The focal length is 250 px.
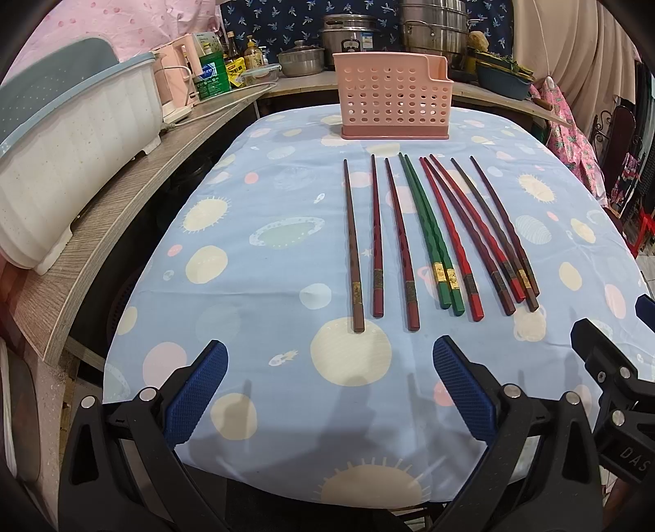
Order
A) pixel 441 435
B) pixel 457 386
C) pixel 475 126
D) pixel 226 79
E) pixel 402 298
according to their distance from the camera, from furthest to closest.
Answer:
pixel 226 79 > pixel 475 126 > pixel 402 298 > pixel 441 435 > pixel 457 386

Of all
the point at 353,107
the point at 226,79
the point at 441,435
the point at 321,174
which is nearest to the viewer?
the point at 441,435

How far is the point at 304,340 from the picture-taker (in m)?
0.17

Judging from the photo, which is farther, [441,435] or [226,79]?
[226,79]

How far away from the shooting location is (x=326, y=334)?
17.4 cm

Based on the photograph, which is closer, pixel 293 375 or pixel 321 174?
pixel 293 375

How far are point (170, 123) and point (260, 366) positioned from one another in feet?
1.77

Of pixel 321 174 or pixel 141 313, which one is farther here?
pixel 321 174

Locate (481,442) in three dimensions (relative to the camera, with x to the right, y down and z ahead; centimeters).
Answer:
(9.7, 11.2, 10.7)

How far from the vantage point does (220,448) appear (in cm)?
12.3

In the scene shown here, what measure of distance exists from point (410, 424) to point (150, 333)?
22.6cm

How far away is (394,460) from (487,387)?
89 mm

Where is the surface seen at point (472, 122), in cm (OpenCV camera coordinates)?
(31.5, -31.3, 41.9)

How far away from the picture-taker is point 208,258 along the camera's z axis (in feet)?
0.78

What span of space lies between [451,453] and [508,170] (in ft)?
1.21

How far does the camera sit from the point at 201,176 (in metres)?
0.53

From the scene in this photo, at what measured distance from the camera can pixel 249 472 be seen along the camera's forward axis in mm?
113

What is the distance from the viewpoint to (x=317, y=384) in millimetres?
151

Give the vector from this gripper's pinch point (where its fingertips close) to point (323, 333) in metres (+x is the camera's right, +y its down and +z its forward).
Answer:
(-0.004, 0.014, 0.044)

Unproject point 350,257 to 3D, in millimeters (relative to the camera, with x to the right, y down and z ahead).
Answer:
(18, -7, 214)

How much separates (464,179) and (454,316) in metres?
0.20

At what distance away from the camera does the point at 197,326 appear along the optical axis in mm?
187

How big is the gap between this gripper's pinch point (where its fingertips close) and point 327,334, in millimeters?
46

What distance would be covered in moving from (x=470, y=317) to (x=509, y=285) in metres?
0.05

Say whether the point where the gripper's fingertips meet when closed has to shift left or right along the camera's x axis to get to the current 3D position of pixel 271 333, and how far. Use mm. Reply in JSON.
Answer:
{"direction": "left", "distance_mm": 42}

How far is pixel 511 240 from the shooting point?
20.5 cm

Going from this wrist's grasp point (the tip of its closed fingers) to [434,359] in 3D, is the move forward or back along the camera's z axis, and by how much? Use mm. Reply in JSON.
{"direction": "back", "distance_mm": 22}
